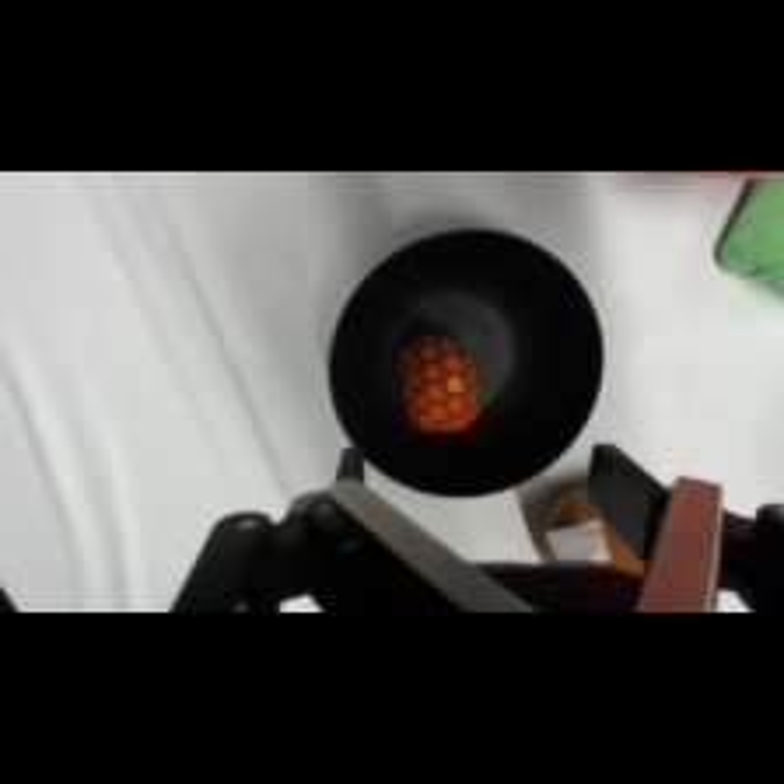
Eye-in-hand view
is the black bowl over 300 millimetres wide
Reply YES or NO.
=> NO
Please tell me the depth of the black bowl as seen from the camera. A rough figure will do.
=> 312 millimetres
